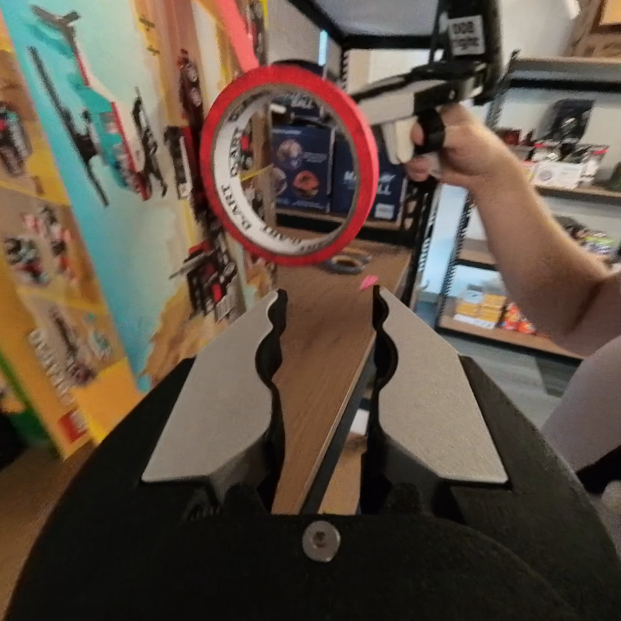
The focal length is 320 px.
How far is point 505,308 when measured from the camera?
245.9 cm

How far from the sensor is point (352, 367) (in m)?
0.268

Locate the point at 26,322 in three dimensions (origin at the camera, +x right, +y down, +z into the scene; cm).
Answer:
(-12.9, 0.6, 15.5)

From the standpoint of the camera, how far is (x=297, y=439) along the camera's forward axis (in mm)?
203

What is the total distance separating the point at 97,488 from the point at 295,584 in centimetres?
4.3

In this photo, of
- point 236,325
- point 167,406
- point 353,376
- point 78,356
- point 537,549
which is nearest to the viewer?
point 537,549

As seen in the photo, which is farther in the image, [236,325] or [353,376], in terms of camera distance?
[353,376]

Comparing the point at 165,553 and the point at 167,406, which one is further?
the point at 167,406

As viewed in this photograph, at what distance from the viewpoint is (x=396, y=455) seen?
0.066 m

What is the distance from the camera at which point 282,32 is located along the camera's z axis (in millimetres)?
1096

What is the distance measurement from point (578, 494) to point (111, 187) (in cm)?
16.9

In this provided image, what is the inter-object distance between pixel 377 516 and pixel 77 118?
0.485ft

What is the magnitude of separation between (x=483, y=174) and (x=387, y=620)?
0.396 meters

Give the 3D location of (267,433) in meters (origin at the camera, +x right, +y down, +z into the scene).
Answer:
(-0.009, 0.028, 0.072)

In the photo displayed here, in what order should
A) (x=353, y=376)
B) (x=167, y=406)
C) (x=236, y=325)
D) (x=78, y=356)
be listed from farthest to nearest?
(x=353, y=376), (x=78, y=356), (x=236, y=325), (x=167, y=406)

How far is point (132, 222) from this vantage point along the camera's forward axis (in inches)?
5.56

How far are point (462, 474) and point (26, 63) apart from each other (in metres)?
0.157

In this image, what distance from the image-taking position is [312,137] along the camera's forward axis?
0.734m

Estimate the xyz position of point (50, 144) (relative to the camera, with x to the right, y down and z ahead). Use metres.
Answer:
(-0.081, -0.052, 0.108)

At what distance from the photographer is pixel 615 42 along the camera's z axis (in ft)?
5.219

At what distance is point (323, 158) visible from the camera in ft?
2.437

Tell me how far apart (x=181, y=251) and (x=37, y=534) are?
150mm
